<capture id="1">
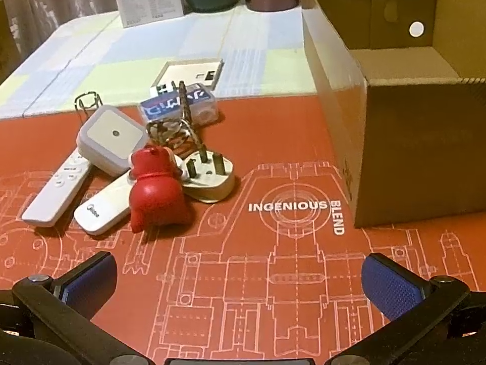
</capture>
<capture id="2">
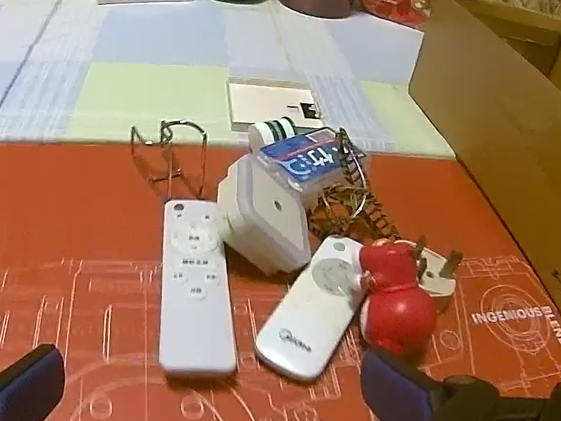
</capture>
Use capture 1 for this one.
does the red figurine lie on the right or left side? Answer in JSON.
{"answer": "left"}
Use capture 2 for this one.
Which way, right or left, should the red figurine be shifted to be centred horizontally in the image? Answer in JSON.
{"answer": "left"}
